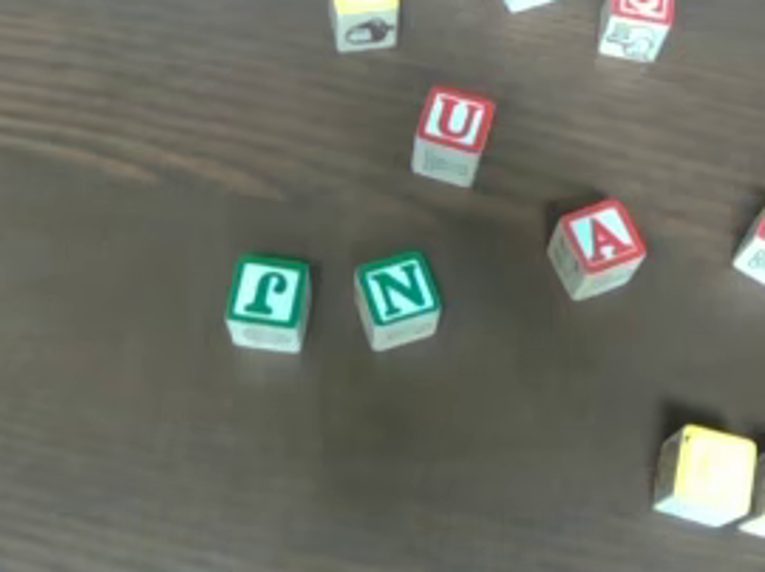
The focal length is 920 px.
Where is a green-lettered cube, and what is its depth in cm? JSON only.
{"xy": [273, 281], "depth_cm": 37.8}
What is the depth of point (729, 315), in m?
0.419
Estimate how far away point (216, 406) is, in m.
0.387
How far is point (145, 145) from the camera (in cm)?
43.3
